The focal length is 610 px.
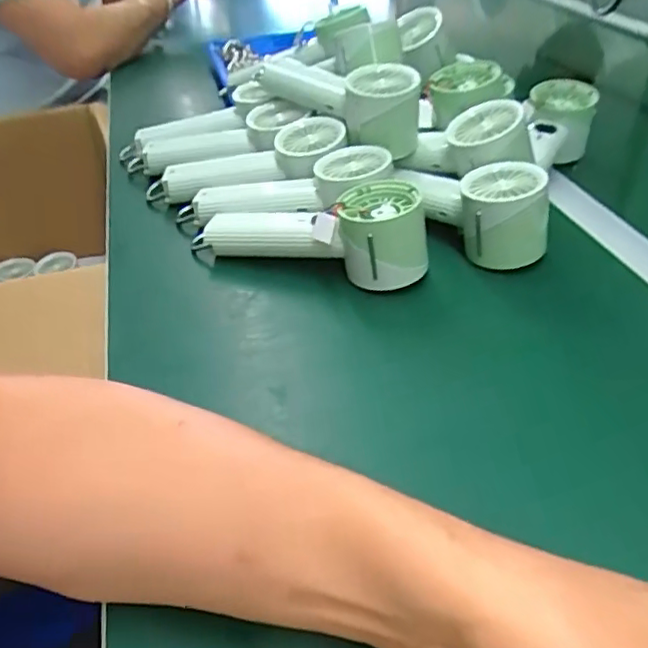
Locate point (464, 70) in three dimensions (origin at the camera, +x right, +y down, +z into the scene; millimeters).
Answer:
(127, -230, 554)

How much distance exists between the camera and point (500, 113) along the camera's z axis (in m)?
0.495

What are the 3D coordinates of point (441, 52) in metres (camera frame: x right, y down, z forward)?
(0.122, -0.281, 0.631)

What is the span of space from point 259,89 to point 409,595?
0.520 meters

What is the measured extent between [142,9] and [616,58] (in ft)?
5.071

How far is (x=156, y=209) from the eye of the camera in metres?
0.590

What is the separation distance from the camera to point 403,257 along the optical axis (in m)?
0.445

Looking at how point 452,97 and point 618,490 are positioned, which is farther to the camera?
point 452,97

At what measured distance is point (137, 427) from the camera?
0.267m

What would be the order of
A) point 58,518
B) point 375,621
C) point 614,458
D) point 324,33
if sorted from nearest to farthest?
point 375,621
point 58,518
point 614,458
point 324,33

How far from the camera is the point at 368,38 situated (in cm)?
55.7

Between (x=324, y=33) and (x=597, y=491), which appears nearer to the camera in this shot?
(x=597, y=491)

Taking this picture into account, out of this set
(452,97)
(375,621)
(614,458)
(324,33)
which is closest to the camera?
(375,621)

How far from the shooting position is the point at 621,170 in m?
1.108

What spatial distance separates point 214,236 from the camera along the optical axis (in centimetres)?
49.4

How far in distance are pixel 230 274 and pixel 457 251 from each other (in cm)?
18.7

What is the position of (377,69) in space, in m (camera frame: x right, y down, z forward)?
(0.045, -0.216, 0.517)

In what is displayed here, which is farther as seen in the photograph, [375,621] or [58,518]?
[58,518]

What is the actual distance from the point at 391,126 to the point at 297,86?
0.118 meters

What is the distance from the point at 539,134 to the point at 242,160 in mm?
282

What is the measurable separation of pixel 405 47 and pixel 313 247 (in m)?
0.259

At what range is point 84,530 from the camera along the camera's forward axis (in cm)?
25.2

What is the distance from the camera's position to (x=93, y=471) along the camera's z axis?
25.0 centimetres
